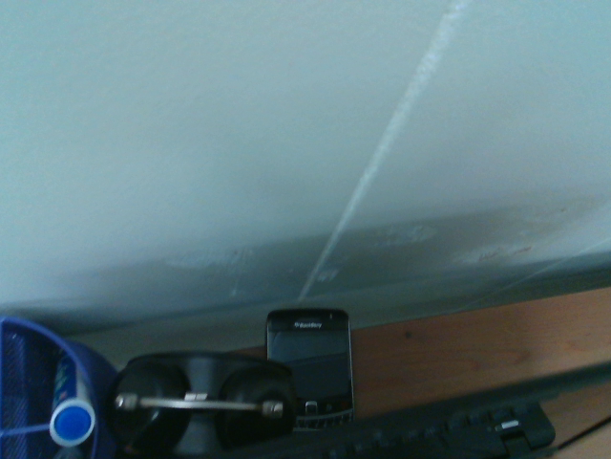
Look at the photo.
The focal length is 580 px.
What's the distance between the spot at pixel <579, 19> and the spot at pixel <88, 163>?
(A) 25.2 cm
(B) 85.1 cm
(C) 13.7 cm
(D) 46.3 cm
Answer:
C
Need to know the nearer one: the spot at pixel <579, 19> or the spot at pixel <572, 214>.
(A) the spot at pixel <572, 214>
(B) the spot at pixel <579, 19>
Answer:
B
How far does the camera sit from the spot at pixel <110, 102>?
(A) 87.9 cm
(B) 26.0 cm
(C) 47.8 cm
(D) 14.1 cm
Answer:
D
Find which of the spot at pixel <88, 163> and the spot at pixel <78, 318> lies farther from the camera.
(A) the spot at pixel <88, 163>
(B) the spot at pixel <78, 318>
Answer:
B
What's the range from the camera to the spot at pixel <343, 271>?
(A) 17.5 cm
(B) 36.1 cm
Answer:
B
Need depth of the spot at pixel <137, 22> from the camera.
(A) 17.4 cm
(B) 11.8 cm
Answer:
B
